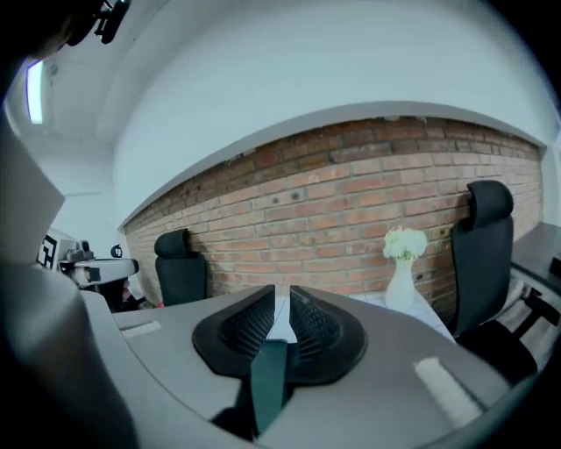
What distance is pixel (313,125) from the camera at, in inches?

~15.3in.

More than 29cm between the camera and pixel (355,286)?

Yes.

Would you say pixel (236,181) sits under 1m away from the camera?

Yes.

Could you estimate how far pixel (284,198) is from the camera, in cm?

~51.7cm.

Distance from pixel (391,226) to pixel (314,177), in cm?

~33.9cm.

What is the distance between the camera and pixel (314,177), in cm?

~46.9cm.

